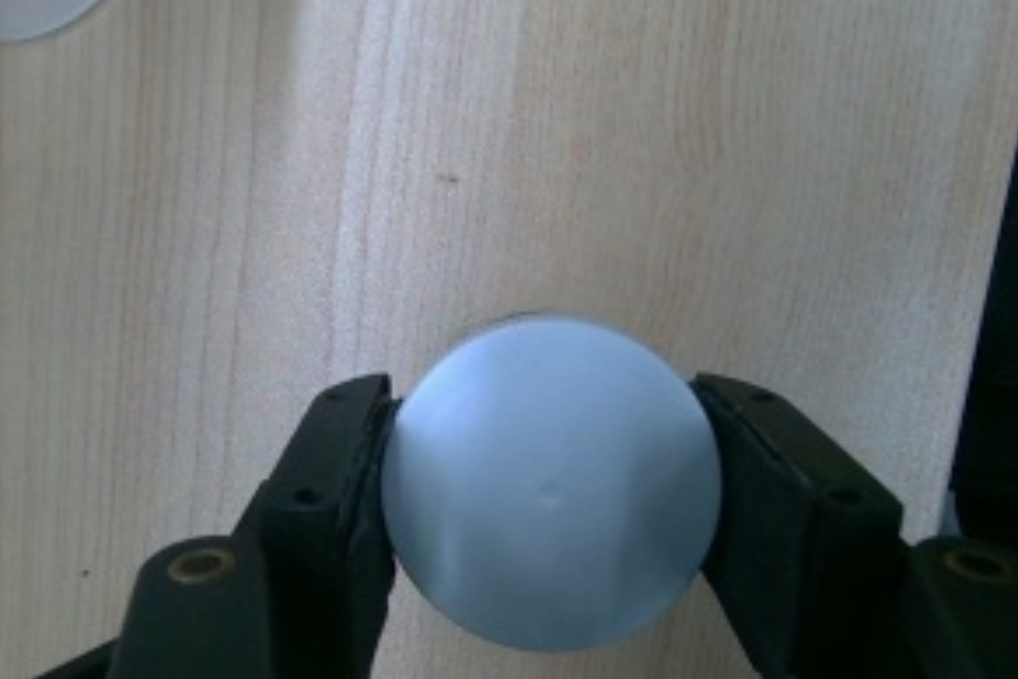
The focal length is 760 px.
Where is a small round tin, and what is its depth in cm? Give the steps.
Position in the image: (550, 512)
Edge pixels: (383, 483), (718, 483)
Size in pixels = 718 − 383 = 335 px
Real size ≈ 3.9 cm
Distance = focal length × real size / size in pixels = 760 × 3.9 / 335 = 8.8 cm
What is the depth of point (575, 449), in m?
0.086
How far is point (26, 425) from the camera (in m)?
0.148
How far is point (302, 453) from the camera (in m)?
0.084
